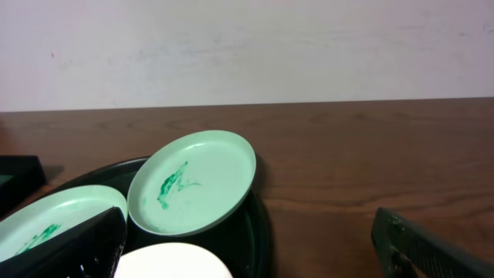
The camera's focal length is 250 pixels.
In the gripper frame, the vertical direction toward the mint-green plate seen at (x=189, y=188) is down.
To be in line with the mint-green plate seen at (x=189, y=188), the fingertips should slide 7.9 cm left.
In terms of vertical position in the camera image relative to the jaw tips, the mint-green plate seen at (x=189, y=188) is further up.
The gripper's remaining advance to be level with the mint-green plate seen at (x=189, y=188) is 21.8 cm.
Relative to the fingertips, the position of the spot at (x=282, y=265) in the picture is lower.
